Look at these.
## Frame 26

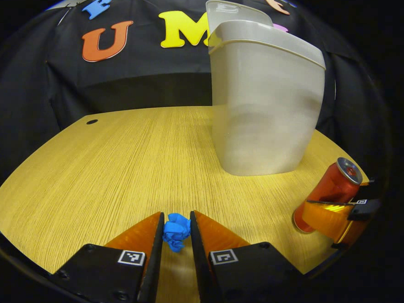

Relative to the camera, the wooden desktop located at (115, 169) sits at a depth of 9 inches.
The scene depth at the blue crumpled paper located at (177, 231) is 4 inches.
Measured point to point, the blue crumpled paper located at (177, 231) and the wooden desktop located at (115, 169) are 8 inches apart.
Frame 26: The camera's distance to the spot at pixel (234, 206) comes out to 7 inches.
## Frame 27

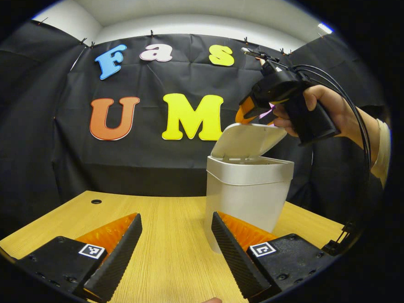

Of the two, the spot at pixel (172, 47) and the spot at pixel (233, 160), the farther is the spot at pixel (172, 47).
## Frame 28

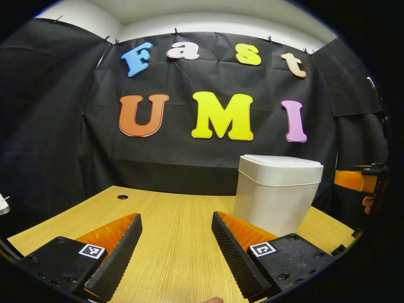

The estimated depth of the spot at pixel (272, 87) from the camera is 29 inches.
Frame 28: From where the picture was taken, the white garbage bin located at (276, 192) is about 10 inches away.
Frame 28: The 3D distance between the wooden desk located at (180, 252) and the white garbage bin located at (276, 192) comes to 11 inches.
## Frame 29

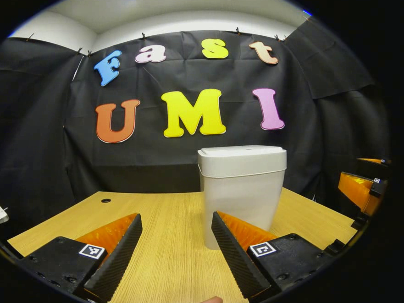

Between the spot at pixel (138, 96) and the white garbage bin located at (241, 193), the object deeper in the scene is the spot at pixel (138, 96).
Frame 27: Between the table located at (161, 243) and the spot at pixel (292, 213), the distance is 21 inches.
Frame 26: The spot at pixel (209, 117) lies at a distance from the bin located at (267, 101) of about 13 inches.
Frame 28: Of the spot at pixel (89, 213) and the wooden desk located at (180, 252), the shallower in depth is the wooden desk located at (180, 252).
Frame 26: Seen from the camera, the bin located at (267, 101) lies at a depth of 6 inches.
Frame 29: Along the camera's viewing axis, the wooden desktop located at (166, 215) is 18 inches out.
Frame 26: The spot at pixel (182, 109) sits 22 inches from the camera.
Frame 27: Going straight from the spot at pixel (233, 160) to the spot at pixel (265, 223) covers 9 inches.
